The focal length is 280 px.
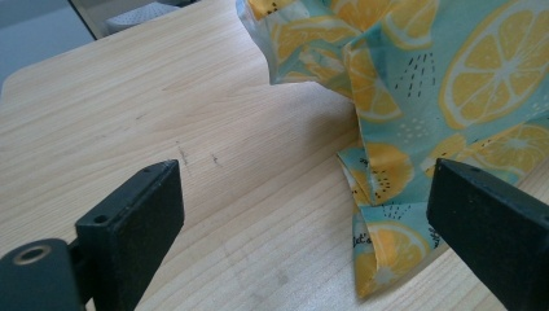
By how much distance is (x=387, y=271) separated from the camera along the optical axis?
13.5 centimetres

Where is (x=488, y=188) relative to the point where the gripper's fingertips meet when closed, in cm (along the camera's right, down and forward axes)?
(4.7, 0.1, -4.0)

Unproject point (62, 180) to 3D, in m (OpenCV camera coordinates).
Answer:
(-0.169, 0.020, 0.222)

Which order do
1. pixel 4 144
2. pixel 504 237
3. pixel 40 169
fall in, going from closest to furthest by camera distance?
pixel 504 237 < pixel 40 169 < pixel 4 144

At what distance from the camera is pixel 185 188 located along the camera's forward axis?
20.0cm

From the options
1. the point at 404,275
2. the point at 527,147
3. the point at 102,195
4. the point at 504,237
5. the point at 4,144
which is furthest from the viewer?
the point at 4,144

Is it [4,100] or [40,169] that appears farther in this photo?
[4,100]

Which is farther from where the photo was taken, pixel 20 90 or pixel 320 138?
pixel 20 90

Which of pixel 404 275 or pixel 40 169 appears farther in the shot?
pixel 40 169

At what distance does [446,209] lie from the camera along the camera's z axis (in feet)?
0.29

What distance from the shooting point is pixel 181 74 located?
0.968 feet

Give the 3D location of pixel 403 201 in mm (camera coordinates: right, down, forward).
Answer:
(74, 26, 160)

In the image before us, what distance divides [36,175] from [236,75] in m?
0.19

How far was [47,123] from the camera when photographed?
10.79 inches

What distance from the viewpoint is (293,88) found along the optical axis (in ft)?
0.83

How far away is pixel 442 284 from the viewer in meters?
0.14

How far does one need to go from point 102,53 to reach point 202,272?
32.7 cm

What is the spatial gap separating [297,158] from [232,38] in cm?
20.0

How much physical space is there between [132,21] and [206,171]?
67.30 inches

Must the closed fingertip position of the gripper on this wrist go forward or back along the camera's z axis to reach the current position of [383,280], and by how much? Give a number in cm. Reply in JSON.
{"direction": "forward", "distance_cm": 2.3}

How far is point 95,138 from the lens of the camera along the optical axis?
250 millimetres

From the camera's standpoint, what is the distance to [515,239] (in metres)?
0.07

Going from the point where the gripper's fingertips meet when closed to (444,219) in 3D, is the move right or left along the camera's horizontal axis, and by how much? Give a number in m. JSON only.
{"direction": "right", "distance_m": 0.045}

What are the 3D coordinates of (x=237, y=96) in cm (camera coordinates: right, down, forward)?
(-3.4, -5.4, 25.8)

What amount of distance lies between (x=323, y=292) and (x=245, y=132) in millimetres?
131

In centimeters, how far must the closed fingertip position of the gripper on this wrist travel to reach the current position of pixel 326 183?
7.8

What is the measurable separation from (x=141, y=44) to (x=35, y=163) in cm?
19.0
